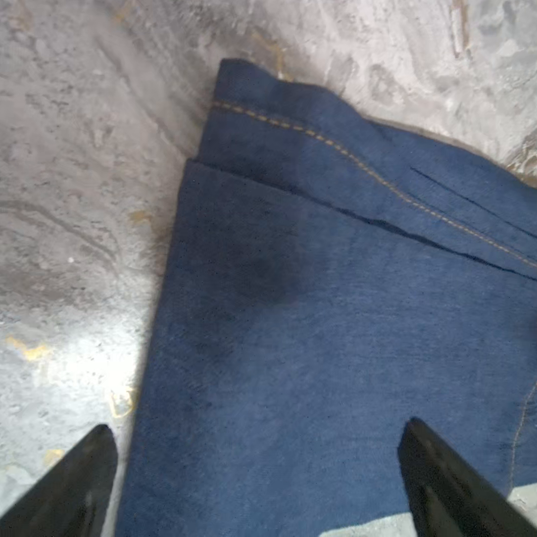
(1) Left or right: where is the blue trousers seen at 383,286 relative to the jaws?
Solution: Pretty sure it's right.
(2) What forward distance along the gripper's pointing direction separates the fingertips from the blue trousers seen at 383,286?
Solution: That'd be 3.0in.
